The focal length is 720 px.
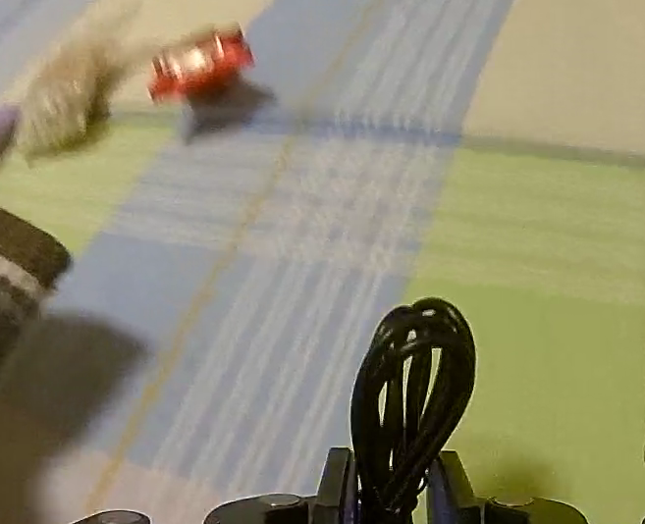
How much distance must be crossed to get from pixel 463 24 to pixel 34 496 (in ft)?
1.008

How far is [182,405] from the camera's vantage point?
0.251 meters

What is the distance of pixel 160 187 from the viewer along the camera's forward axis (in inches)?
13.22

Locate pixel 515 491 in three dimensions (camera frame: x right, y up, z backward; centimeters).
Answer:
(5.7, -6.8, -20.6)

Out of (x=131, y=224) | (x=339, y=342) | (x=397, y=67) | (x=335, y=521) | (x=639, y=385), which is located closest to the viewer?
(x=335, y=521)

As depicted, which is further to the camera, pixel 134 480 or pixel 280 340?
pixel 280 340

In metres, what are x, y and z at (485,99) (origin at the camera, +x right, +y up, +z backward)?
(0.074, 0.076, -0.330)

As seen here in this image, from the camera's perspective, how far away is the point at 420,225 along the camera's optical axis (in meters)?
0.287

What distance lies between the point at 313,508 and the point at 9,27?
50.8 cm

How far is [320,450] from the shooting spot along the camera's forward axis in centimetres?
22.9

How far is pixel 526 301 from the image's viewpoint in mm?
252

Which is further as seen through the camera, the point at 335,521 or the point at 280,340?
the point at 280,340

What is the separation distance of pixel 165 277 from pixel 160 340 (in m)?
0.032

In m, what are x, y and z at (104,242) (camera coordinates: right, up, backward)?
(-0.097, 0.009, -0.318)

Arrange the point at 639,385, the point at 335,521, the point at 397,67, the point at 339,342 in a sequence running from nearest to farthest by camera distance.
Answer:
the point at 335,521 < the point at 639,385 < the point at 339,342 < the point at 397,67

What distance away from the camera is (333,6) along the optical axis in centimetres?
41.5

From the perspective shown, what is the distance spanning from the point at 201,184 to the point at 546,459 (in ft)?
0.641

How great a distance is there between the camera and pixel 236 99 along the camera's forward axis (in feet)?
1.212

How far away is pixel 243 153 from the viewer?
0.338 m

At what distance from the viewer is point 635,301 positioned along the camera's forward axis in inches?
9.53

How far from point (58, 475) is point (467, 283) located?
162 mm

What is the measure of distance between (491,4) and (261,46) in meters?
0.130
